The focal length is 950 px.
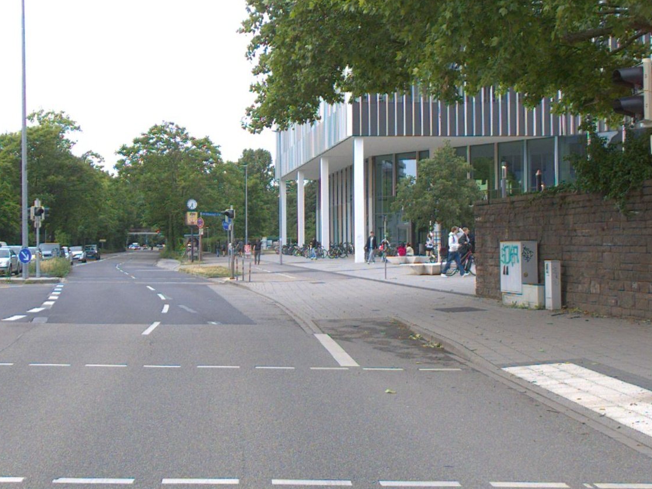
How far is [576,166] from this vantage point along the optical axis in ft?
58.0

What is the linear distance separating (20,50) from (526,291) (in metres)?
26.2

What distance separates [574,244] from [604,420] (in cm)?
1108

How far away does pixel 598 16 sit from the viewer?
41.9ft

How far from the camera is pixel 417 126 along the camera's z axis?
6452cm

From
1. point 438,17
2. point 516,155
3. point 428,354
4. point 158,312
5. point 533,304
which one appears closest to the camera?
point 428,354

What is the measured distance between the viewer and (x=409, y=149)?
74159 millimetres

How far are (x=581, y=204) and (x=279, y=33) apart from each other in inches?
264

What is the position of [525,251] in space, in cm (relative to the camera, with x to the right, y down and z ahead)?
(426, 14, 2068)

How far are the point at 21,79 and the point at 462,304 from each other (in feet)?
79.3

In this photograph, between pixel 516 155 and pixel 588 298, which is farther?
pixel 516 155

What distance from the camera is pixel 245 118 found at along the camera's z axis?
19.8m

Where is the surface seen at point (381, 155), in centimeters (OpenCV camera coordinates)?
(458, -696, 7844)

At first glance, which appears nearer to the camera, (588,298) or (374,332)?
(374,332)

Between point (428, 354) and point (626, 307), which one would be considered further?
point (626, 307)

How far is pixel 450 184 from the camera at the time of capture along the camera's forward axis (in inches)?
1866

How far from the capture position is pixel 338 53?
1797cm

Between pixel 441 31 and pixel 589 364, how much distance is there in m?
4.99

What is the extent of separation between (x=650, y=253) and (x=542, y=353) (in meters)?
4.46

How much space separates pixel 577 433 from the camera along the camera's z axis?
800 centimetres

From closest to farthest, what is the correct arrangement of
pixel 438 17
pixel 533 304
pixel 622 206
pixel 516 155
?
pixel 438 17 → pixel 622 206 → pixel 533 304 → pixel 516 155

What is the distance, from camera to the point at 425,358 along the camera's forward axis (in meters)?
13.3

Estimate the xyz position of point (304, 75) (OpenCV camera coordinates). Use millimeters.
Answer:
(-411, -3069, 18055)
